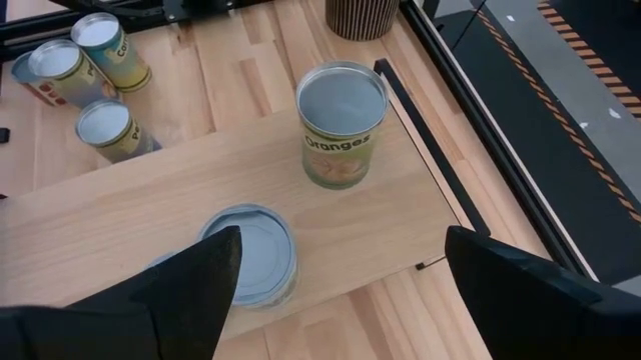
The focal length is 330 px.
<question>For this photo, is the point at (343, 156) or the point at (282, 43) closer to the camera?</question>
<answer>the point at (343, 156)</answer>
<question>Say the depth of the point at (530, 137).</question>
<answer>Roughly 149.4 cm.</answer>
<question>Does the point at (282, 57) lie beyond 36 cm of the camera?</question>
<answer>Yes.</answer>
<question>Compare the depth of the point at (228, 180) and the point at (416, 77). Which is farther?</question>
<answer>the point at (416, 77)</answer>
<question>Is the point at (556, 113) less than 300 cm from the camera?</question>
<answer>Yes.</answer>
